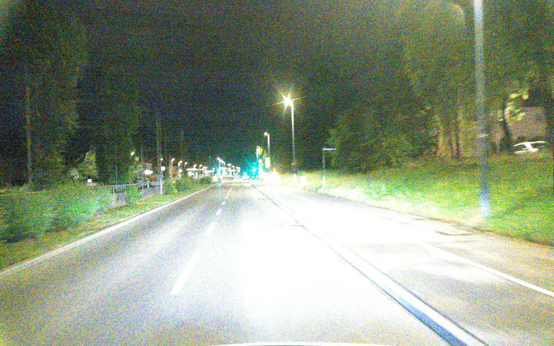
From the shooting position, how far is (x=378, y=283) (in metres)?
6.54

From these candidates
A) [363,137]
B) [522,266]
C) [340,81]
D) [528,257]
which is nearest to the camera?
[522,266]

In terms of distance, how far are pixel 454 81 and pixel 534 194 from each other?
9068 millimetres

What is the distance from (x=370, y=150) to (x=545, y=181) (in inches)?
1153

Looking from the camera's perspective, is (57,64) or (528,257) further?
(57,64)

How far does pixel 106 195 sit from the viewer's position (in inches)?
644

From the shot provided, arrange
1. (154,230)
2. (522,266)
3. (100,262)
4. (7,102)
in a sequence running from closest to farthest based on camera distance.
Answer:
(522,266) < (100,262) < (154,230) < (7,102)

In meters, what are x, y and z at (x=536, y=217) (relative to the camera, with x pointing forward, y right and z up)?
(8.66, 4.74, -0.84)

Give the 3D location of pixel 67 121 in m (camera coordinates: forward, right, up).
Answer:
(13.76, -6.31, 1.38)

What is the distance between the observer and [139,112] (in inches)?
943

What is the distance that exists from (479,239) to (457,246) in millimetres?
840

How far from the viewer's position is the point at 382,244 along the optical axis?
940cm

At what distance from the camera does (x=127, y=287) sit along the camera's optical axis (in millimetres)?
6751

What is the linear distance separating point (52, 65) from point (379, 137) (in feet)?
97.2

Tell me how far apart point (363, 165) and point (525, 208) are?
29719 millimetres

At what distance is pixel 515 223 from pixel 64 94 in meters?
12.8

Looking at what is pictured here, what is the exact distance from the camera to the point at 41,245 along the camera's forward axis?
10643 mm

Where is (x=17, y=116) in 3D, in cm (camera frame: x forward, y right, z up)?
(1369, -777, 150)

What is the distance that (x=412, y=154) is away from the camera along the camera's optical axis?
4154 centimetres

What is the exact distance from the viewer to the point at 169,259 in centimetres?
898

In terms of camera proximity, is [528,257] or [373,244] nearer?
[528,257]

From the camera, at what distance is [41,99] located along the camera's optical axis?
45.7 feet
